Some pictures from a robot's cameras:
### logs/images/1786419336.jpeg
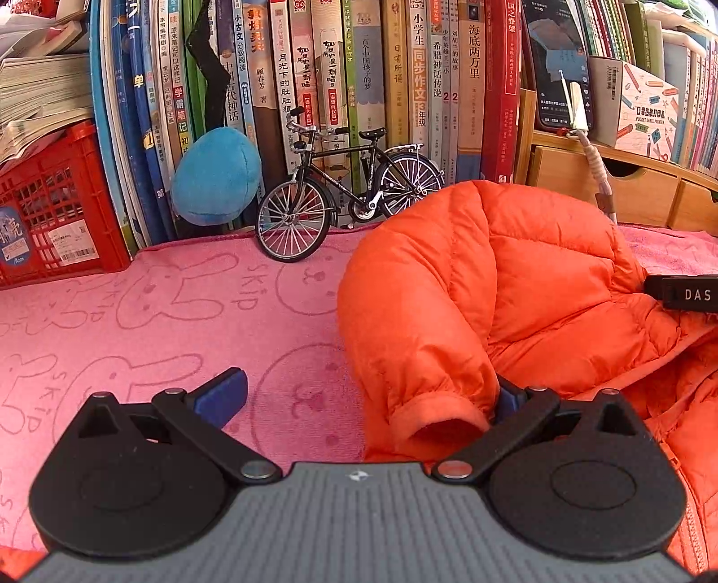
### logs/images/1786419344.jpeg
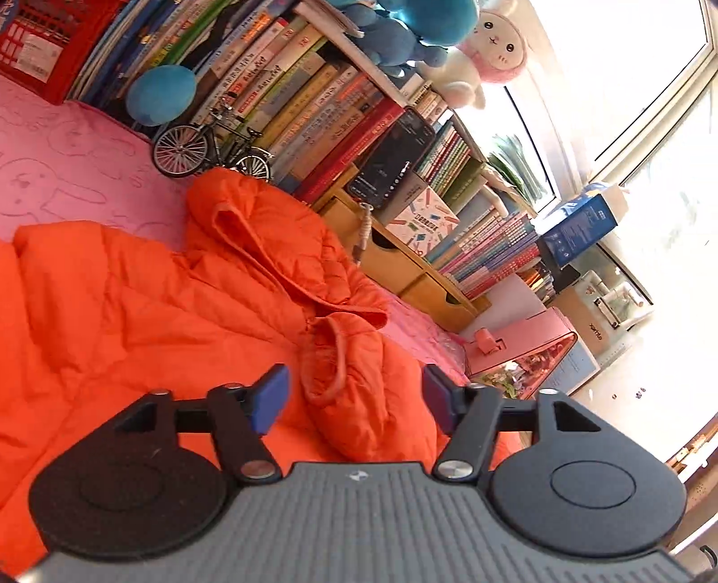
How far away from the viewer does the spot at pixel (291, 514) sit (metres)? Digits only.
0.047
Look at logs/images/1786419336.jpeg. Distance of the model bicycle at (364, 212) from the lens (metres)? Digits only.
0.263
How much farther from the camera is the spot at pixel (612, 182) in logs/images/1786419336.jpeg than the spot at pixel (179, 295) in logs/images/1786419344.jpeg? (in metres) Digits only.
0.073
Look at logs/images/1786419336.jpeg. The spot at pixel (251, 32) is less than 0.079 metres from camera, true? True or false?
False
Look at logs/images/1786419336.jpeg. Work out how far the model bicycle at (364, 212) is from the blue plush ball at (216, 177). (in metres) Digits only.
0.118
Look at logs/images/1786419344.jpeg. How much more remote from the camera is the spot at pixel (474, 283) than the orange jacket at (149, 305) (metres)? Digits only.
0.581
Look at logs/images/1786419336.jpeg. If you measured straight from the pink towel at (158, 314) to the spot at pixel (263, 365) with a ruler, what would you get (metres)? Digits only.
0.096
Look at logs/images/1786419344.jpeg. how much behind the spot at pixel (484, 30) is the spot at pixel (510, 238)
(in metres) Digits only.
0.273
